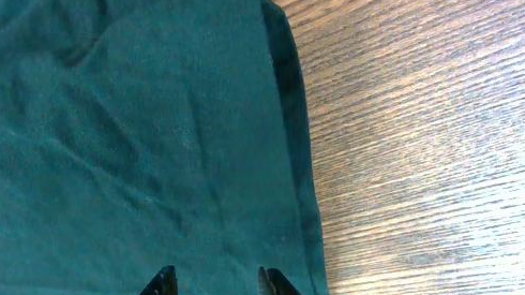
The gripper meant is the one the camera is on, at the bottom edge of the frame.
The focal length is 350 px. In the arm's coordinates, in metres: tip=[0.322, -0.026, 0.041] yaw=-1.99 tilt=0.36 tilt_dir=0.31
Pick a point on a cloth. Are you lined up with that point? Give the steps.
Cloth: pixel (99, 142)
Going straight down, the gripper lands at: (256, 221)
Error right in the picture ≈ -0.074 m
Error up in the picture ≈ 0.031 m
Picture right, in the arm's axes = (cos(yaw), sin(yaw)) = (cos(-1.99), sin(-1.99)) = (-0.407, -0.913)
Picture up, in the arm's axes = (-sin(yaw), cos(yaw)) = (0.913, -0.407)
Move = error right × picture right + error up × picture up = -0.074 × (-0.407, -0.913) + 0.031 × (0.913, -0.407) = (0.058, 0.055) m
Goal = tip + move = (0.322, -0.026) + (0.058, 0.055) = (0.380, 0.029) m
Length of the move = √(0.058² + 0.055²) = 0.080 m
Lined up (within 0.02 m)? 0.080 ≥ 0.02, so no
